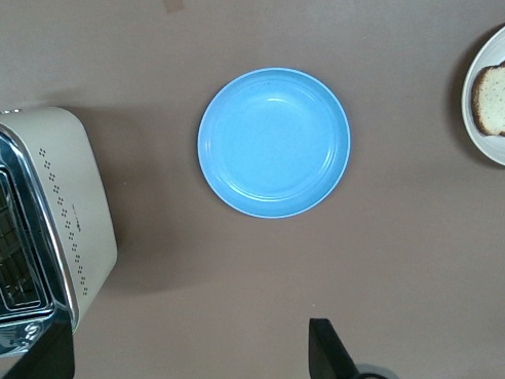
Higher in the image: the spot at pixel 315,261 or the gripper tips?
In the image, the spot at pixel 315,261 appears higher than the gripper tips.
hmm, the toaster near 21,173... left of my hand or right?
Left, as far as I can tell.
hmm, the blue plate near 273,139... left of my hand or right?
Right, as far as I can tell.
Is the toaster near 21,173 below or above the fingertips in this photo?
In the photo, the toaster near 21,173 is above the fingertips.
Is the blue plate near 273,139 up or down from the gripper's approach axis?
Go up.
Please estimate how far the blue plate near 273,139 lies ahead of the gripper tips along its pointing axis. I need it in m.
Close to 0.381 m.
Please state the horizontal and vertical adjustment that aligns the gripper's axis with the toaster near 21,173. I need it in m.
Go 0.176 m left and 0.047 m up.
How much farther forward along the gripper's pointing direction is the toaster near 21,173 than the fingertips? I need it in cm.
Roughly 21.2 cm ahead of the tips.
